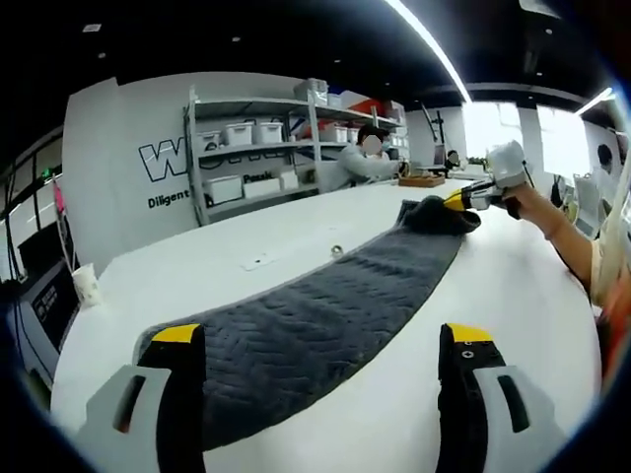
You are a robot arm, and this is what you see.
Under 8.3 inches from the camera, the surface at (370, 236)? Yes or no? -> no
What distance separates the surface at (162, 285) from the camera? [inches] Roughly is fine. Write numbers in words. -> thirteen inches
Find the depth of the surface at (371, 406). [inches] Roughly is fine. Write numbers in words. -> four inches
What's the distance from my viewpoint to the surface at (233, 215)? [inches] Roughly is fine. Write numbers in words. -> ninety-eight inches
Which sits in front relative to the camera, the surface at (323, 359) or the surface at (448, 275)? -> the surface at (323, 359)
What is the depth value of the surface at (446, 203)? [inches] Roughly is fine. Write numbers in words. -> fourteen inches
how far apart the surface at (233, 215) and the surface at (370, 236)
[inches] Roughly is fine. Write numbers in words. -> ninety-four inches
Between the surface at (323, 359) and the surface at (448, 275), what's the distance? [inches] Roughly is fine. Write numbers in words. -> nine inches
